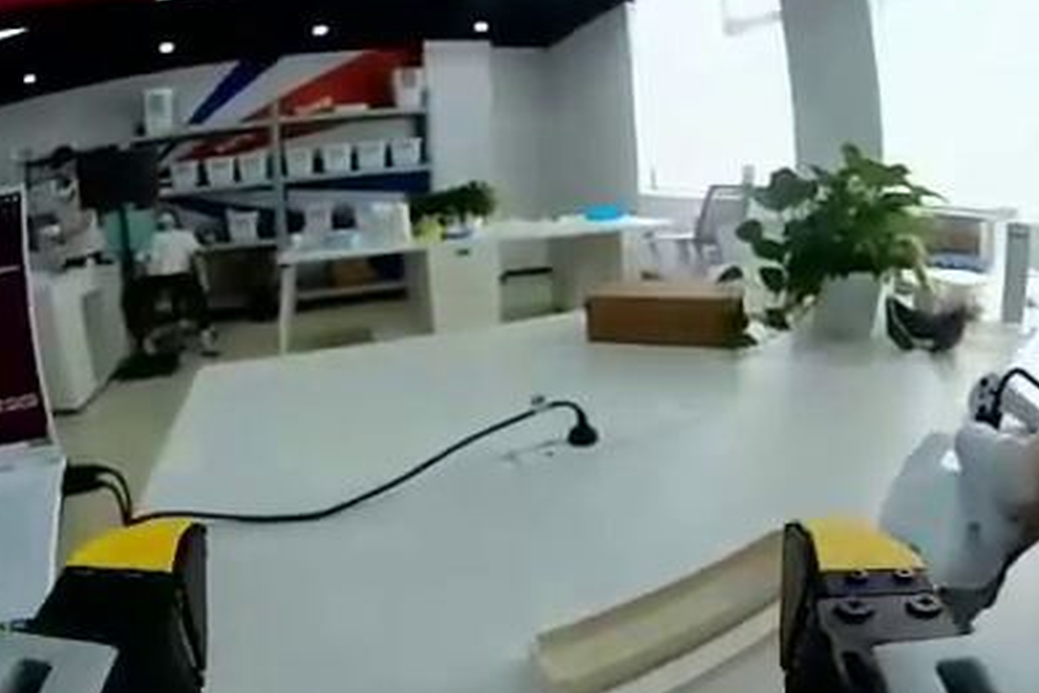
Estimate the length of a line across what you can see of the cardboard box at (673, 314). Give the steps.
Actual span ~ 28.3 cm
Endpoints: (588, 314), (744, 314)
Span in pixels = 744 - 588 = 156 px
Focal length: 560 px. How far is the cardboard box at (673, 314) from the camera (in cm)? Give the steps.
Distance = focal length * actual span / span in pixels = 560 * 28.3 / 156 = 101.6 cm
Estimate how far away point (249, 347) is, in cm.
408.0
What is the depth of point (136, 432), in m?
2.59
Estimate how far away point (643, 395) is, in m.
0.76
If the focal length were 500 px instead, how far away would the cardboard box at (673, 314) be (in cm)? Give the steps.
Distance = focal length * actual span / span in pixels = 500 * 28.3 / 156 = 90.7 cm
